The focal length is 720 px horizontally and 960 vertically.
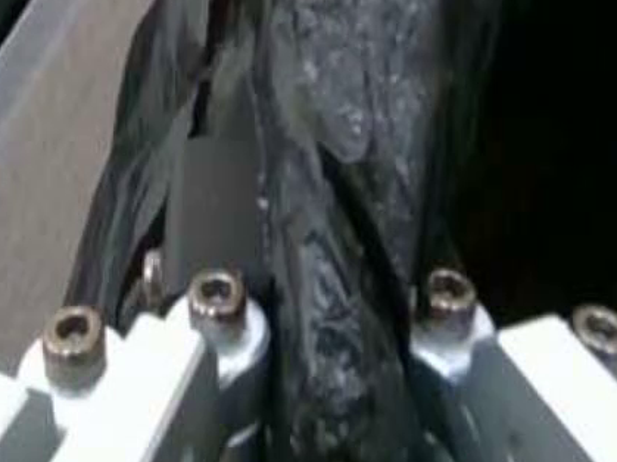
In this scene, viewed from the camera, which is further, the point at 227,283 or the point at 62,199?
the point at 62,199

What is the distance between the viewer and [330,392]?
0.319 feet

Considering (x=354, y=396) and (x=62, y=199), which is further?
(x=62, y=199)

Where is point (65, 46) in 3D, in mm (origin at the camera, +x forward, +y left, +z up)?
(563, 199, 113)

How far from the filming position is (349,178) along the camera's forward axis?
10.5 cm

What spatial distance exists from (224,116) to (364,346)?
50mm

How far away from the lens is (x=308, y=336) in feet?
0.328

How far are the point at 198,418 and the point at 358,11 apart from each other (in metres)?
0.052

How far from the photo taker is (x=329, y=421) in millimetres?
97

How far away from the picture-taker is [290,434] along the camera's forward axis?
0.099 m

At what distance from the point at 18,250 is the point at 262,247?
446mm

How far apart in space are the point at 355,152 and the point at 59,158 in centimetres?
49.5

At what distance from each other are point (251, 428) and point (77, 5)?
53.8 centimetres

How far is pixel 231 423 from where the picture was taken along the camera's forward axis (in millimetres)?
103

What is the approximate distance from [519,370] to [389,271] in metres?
0.021

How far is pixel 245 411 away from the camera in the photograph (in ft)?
0.338

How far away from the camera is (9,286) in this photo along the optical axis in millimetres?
498

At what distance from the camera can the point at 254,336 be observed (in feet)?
0.339

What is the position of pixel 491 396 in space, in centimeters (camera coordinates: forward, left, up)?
(9.8, -2.3, -1.6)

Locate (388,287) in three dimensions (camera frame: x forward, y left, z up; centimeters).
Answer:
(10.5, -1.1, -0.6)
